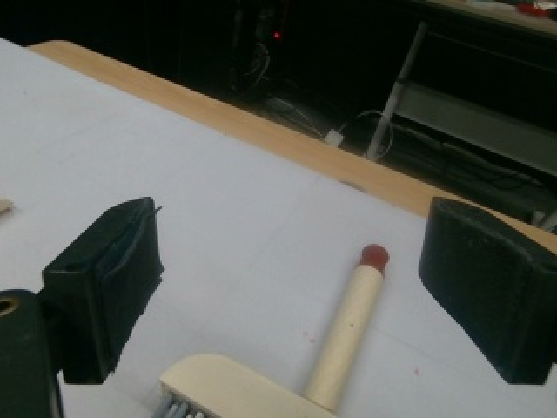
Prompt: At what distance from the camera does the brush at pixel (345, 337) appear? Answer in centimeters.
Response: ~23.5 centimeters

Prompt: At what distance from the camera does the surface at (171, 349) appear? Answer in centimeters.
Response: ~23.2 centimeters

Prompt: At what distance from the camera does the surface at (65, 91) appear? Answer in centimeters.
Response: ~44.5 centimeters

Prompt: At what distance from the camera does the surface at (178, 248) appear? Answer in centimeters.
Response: ~29.5 centimeters

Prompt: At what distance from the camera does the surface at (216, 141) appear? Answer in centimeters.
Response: ~41.8 centimeters

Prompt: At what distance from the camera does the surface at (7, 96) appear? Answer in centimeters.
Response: ~41.4 centimeters

